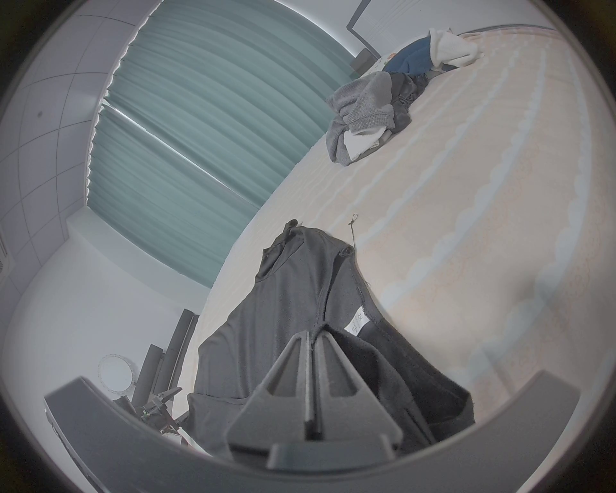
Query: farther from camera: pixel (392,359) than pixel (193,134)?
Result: no
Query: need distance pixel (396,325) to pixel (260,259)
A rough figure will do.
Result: approximately 42 cm
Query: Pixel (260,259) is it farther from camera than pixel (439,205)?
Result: yes
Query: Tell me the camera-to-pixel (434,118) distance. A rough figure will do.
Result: approximately 19 cm
